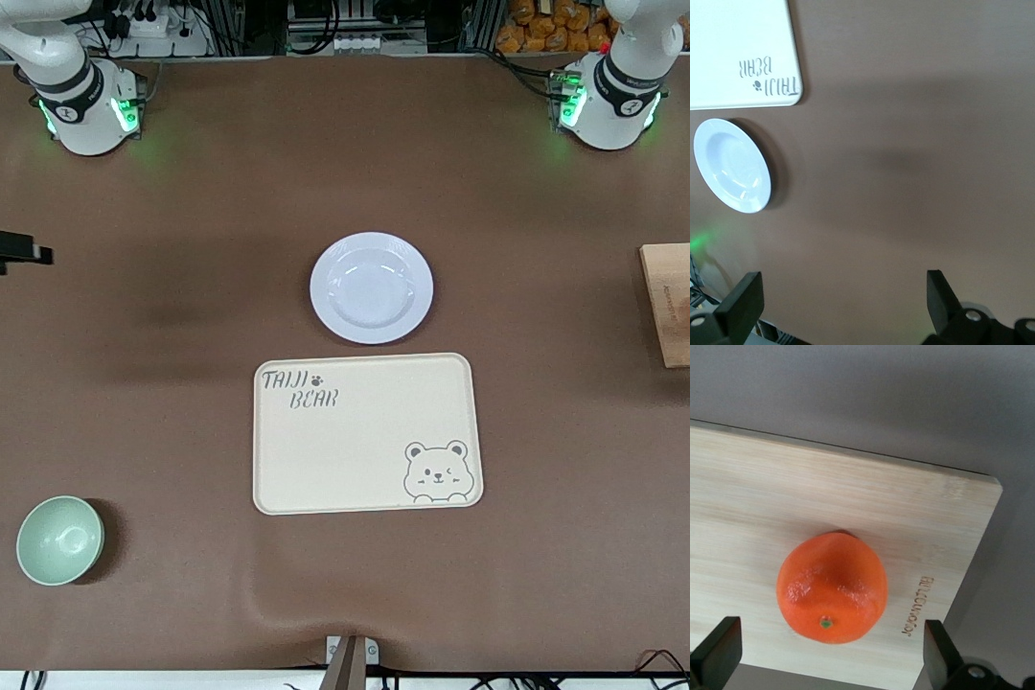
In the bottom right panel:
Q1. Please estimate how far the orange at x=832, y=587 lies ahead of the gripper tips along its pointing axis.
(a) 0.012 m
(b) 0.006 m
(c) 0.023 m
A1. (c)

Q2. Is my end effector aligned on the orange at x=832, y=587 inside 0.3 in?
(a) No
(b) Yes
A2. (a)

